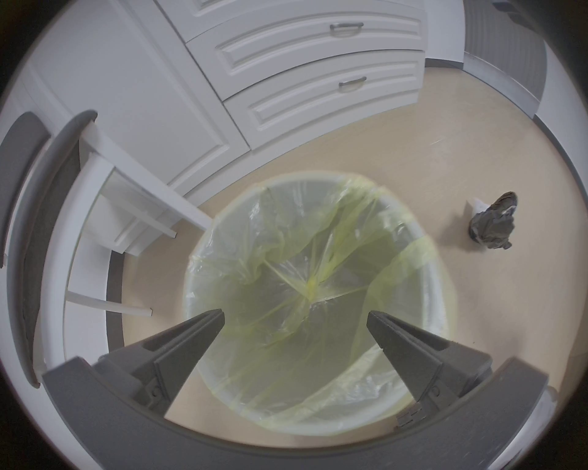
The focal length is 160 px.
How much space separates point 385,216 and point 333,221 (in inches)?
2.37

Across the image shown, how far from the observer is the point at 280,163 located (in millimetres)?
533

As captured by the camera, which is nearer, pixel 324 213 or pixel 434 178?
pixel 324 213

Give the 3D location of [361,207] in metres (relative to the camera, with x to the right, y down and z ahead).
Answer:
(0.063, -0.026, 0.138)

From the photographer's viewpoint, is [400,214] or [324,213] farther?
[324,213]

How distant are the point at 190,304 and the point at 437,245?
46.7 cm

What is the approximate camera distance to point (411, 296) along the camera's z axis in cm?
10.3

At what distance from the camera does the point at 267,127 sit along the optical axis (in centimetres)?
43.3

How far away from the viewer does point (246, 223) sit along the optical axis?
0.17 m

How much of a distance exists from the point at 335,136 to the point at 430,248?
569mm

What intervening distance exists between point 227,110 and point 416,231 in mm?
501

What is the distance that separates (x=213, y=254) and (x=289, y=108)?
0.48 metres

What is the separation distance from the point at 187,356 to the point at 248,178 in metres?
0.58

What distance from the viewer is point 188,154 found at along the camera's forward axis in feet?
1.29

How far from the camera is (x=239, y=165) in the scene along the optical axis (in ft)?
1.68

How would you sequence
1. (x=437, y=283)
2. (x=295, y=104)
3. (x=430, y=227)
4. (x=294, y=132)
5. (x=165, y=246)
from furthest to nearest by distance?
(x=165, y=246)
(x=294, y=132)
(x=295, y=104)
(x=430, y=227)
(x=437, y=283)

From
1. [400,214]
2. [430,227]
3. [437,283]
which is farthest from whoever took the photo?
[430,227]

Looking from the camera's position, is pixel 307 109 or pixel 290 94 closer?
pixel 290 94

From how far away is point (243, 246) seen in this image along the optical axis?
0.18 metres

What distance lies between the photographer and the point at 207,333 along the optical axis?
0.07 m

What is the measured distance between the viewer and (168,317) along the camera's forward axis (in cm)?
41.9

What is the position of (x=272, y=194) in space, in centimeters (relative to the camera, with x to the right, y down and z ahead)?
(-2.2, -4.2, 15.9)

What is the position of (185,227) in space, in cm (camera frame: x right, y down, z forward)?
(-43.1, -3.2, 55.7)
